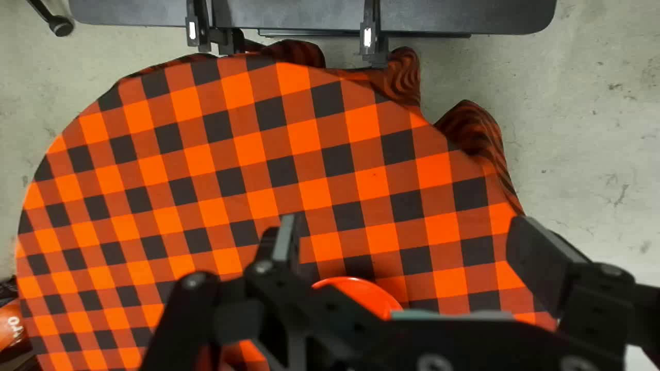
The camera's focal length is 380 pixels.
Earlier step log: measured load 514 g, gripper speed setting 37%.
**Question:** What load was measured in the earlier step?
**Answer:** 514 g

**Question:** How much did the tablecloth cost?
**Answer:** The photo can't tell us what the tablecloth cost.

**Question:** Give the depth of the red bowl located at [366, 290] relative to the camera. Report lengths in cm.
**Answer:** ~52.1 centimetres

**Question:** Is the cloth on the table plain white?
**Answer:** No, it's checkered.

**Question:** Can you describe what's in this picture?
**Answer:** A dark gripper reaches over a table covered with an orange and black checkered cloth, with a rounded red-orange object partly hidden behind the gripper and a concrete-looking floor around it.

